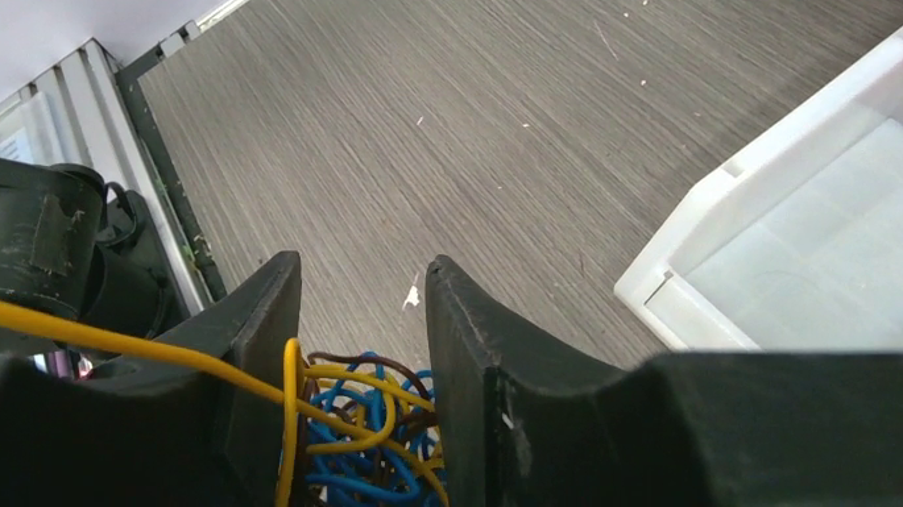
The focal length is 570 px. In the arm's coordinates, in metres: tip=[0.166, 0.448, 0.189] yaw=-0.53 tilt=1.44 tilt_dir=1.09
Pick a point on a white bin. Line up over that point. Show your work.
White bin: at (787, 260)
Spot straight below the gripper: (473, 404)
Gap right in the picture ≈ 0.158 m
Gap up in the picture ≈ 0.053 m
Picture right, in the arm's axes = (cos(yaw), sin(yaw)) = (cos(-0.53), sin(-0.53)) = (0.863, -0.506)
Picture up, in the arm's axes = (-sin(yaw), cos(yaw)) = (0.506, 0.863)
Move = gap right × picture right + gap up × picture up = 0.158 × (0.863, -0.506) + 0.053 × (0.506, 0.863) = (0.163, -0.034) m
Goal = tip + move = (0.166, 0.448) + (0.163, -0.034) = (0.329, 0.414) m
Length of the move = √(0.163² + (-0.034)²) = 0.167 m
Already lined up (within 0.02 m)? 0.167 ≥ 0.02, so no
